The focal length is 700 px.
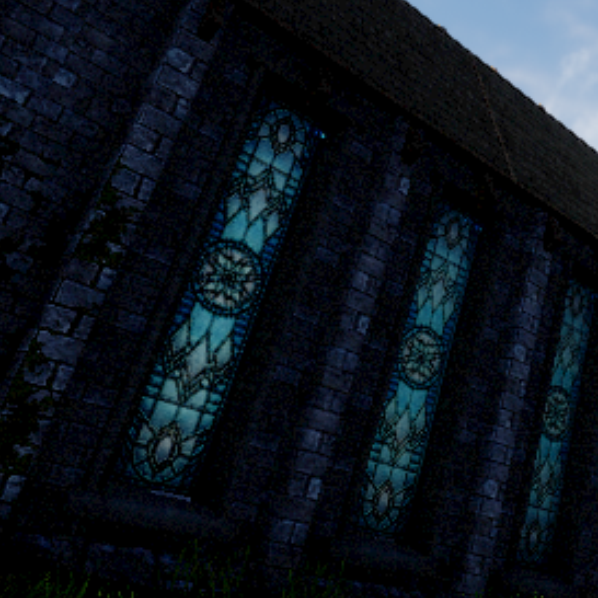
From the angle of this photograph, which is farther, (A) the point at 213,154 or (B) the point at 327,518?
(B) the point at 327,518

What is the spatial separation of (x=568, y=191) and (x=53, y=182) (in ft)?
26.8

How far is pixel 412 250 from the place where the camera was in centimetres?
950

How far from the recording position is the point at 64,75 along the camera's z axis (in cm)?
761

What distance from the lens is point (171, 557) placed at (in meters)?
7.80

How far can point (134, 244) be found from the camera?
7.73 m

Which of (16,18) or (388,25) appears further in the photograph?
(388,25)

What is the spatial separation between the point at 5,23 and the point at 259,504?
5.64 metres

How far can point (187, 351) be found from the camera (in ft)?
27.0

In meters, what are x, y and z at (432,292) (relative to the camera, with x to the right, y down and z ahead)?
(1.95, -0.12, 9.95)

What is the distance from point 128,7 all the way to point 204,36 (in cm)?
92

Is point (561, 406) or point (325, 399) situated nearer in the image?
point (325, 399)

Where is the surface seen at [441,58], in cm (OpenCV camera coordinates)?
(240, -409, 1123)

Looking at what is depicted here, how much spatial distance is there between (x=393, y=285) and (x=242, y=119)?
2.91 m

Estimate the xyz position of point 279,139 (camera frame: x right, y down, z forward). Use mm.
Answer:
(-201, -2028, 8805)

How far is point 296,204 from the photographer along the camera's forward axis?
8914 millimetres

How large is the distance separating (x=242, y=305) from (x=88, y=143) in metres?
2.41

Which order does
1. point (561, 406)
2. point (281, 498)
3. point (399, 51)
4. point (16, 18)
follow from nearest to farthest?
1. point (16, 18)
2. point (281, 498)
3. point (399, 51)
4. point (561, 406)

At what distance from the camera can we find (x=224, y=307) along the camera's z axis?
8.44m

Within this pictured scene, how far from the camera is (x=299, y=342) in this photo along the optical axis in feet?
28.3

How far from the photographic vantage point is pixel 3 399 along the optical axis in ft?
23.0

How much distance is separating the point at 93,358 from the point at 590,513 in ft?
26.7

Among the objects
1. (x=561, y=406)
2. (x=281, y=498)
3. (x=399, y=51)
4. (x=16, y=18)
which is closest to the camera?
(x=16, y=18)
